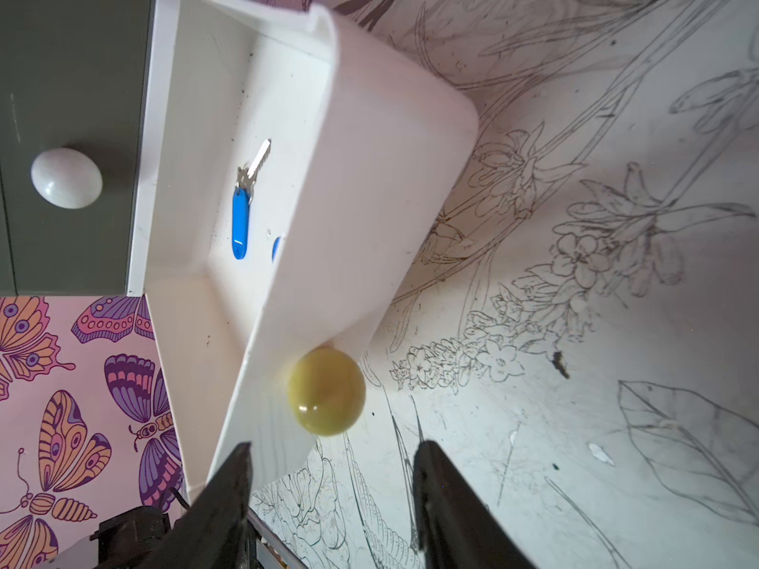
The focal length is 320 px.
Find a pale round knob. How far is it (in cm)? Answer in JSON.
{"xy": [65, 174], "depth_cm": 16.1}
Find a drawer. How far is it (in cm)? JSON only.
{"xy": [50, 62], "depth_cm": 14.7}
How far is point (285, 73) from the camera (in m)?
0.187
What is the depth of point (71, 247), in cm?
20.4
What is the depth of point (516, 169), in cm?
15.8
